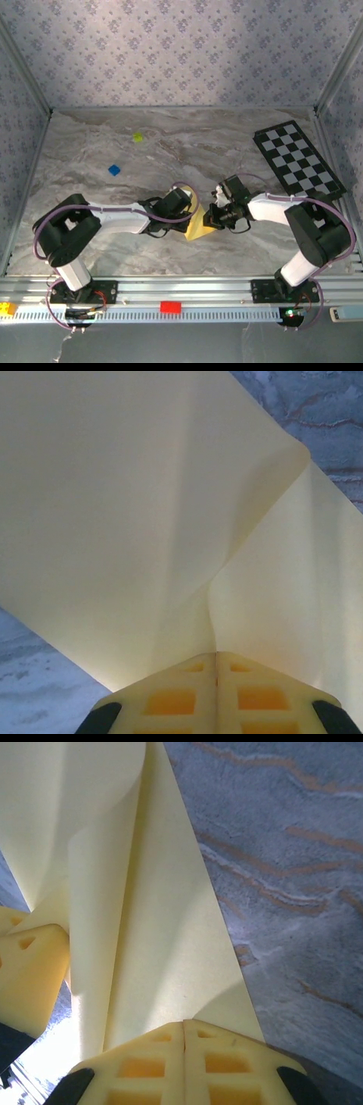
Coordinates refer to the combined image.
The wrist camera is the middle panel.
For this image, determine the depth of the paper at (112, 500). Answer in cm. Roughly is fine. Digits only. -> 9
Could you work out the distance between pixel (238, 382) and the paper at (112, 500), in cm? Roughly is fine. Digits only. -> 6
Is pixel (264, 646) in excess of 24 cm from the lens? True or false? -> False.
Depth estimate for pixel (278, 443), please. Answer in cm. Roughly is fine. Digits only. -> 10
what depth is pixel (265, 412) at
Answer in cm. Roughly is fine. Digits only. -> 10
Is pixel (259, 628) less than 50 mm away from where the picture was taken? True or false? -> False.
